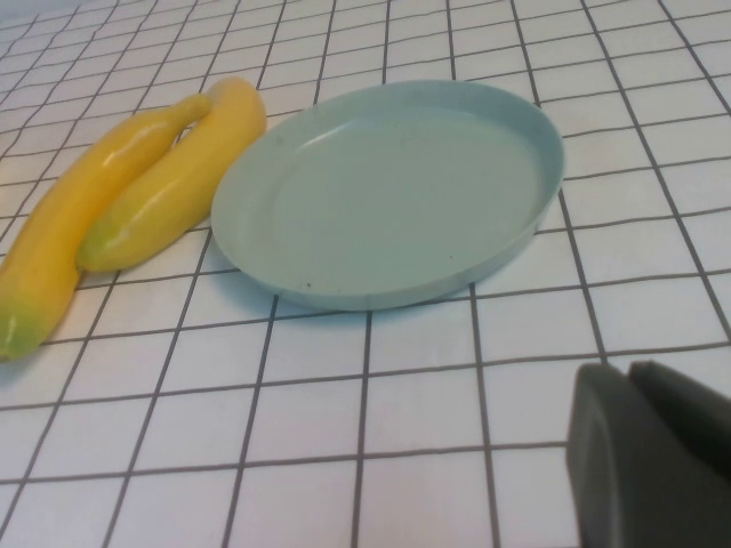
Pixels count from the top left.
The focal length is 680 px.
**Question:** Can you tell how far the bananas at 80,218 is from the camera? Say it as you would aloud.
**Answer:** Thirty-seven centimetres.

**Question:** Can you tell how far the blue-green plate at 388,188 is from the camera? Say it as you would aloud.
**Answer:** Thirty-eight centimetres.

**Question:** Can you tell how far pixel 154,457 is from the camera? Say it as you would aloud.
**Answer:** Twenty-eight centimetres.

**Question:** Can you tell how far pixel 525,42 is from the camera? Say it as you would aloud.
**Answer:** Forty-eight centimetres.

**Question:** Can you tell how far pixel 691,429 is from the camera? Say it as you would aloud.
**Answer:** Nine centimetres.

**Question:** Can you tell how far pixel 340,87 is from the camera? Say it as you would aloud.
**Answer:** Forty-eight centimetres.

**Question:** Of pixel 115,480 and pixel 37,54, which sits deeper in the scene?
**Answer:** Pixel 37,54.

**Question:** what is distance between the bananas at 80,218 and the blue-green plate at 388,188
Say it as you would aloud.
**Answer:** Seventeen centimetres.

